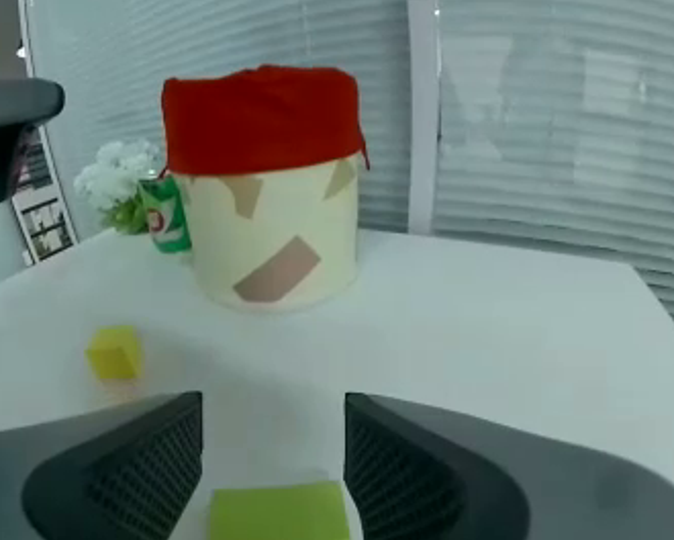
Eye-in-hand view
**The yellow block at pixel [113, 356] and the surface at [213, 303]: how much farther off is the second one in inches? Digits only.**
3.9

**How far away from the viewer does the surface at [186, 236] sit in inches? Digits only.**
14.5

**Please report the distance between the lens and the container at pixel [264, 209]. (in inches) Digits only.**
8.7

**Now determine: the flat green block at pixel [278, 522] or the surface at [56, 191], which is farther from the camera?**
surface at [56, 191]

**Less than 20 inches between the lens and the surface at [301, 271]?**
yes

